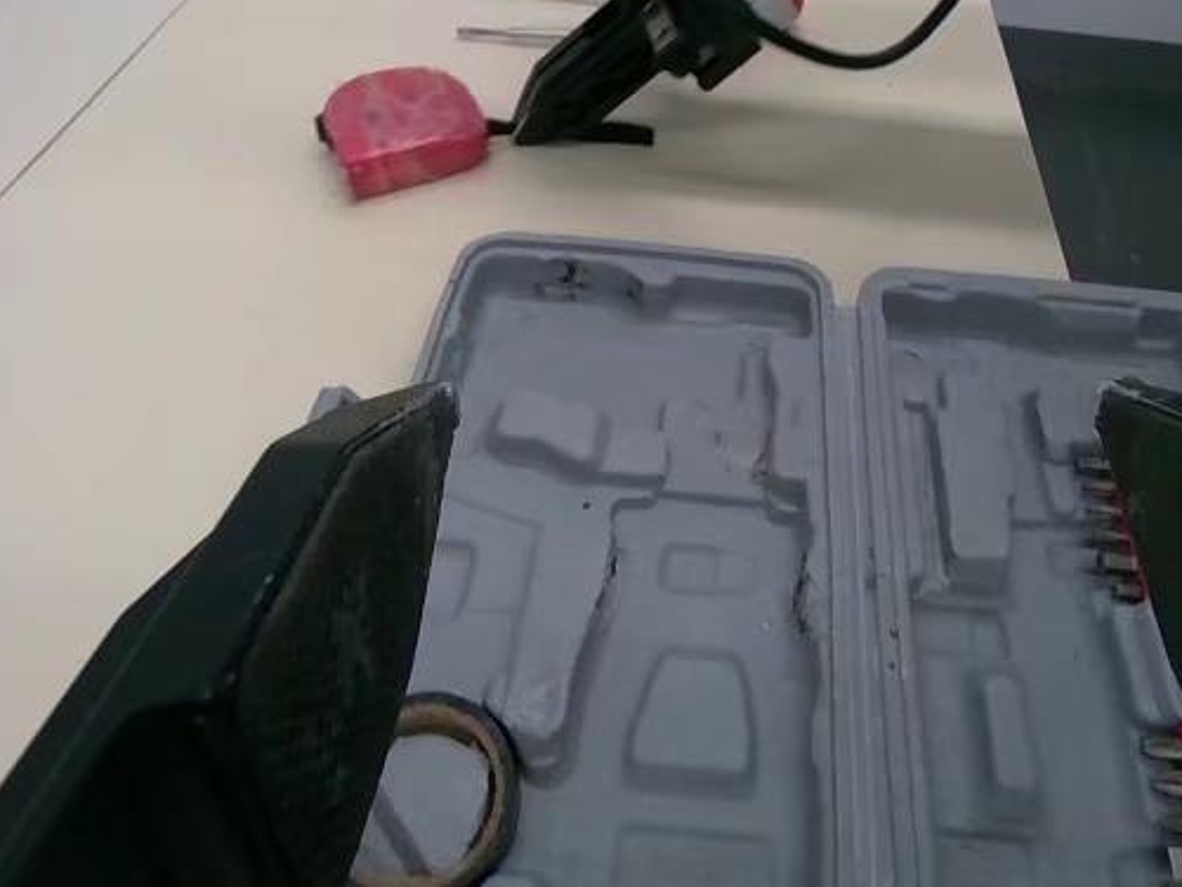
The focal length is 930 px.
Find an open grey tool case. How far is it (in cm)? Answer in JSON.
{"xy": [838, 465], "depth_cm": 24.8}
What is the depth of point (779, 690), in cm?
22.1
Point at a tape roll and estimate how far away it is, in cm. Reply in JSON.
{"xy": [440, 777], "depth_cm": 19.9}
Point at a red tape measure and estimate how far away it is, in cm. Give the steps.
Position in the image: (406, 135)
Opposite edges: (330, 151), (478, 102)
Size in pixels = √((478 − 330)² + (151 − 102)²) = 156 px
Physical size ≈ 5.7 cm
Distance from the camera = focal length × physical size ÷ size in pixels = 930 × 5.7 ÷ 156 = 34.0 cm
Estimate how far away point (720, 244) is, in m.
0.336
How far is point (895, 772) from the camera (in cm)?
19.5
